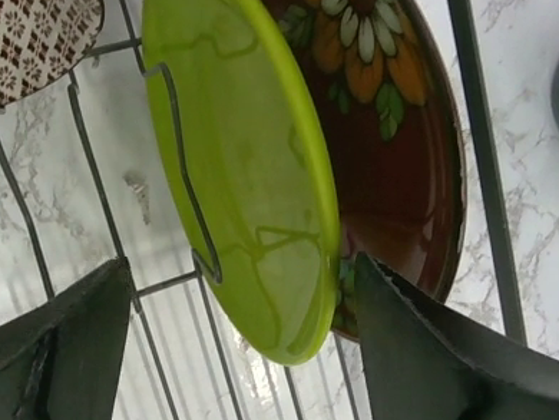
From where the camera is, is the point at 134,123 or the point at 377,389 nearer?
the point at 377,389

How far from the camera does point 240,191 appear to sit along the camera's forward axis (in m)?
0.19

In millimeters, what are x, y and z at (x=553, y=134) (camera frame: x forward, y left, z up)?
(355, -169, 47)

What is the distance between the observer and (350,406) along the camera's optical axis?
33.2 centimetres

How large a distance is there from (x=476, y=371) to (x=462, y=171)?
0.08 meters

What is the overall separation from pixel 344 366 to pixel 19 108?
0.723 feet

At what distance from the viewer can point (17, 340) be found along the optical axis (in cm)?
8.9

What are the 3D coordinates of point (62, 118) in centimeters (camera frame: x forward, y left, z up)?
(25.3, 10.0, 4.2)

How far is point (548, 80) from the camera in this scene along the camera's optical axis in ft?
1.14

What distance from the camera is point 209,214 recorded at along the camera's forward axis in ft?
0.73

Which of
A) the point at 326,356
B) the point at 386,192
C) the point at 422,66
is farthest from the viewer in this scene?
the point at 326,356

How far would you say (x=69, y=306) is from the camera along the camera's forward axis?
0.341 ft

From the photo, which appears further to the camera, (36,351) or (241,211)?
(241,211)

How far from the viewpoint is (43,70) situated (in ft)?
0.69

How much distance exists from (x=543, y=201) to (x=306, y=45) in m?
0.23

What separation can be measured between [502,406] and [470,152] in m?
0.29

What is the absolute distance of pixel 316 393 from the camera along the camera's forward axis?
0.32 m

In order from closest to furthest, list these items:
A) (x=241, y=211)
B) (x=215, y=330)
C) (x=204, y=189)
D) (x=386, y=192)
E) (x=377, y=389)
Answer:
(x=377, y=389) < (x=386, y=192) < (x=241, y=211) < (x=204, y=189) < (x=215, y=330)

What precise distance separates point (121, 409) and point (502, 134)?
0.871 ft

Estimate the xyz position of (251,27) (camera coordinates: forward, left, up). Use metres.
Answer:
(0.142, 0.007, 0.046)

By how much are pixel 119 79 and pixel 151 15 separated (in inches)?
2.31

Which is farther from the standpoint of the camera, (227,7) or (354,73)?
(354,73)

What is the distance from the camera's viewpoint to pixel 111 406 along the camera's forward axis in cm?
12.8
